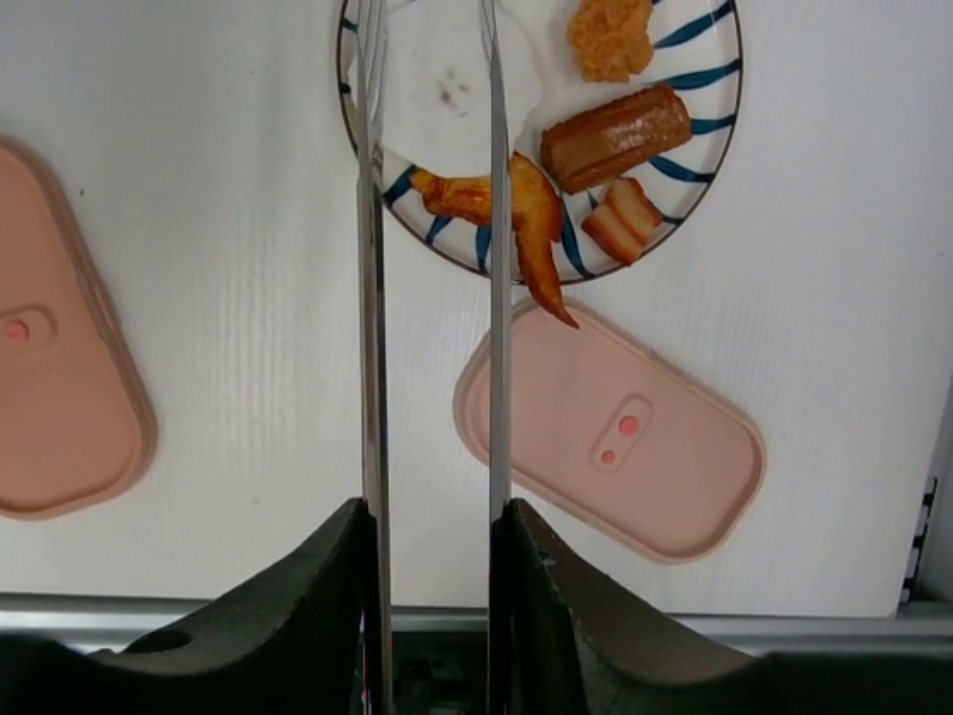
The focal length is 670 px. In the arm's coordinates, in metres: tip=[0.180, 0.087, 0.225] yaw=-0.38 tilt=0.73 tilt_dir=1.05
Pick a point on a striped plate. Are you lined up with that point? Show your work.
Striped plate: pixel (694, 33)
Going straight down, the gripper lands at: (388, 390)
Offset right in the image ≈ 0.156 m
Offset up in the image ≈ 0.185 m
Image right, in the arm's axes = (cos(yaw), sin(yaw)) = (cos(-0.38), sin(-0.38)) = (0.929, -0.371)
Image up, in the arm's axes = (-sin(yaw), cos(yaw)) = (0.371, 0.929)
Move = offset right × image right + offset up × image up = 0.156 × (0.929, -0.371) + 0.185 × (0.371, 0.929) = (0.214, 0.114) m
Target = tip + move = (0.180, 0.087) + (0.214, 0.114) = (0.394, 0.201) m
Distance to move = √(0.214² + 0.114²) = 0.242 m
Lined up (within 0.02 m)? 0.242 ≥ 0.02, so no
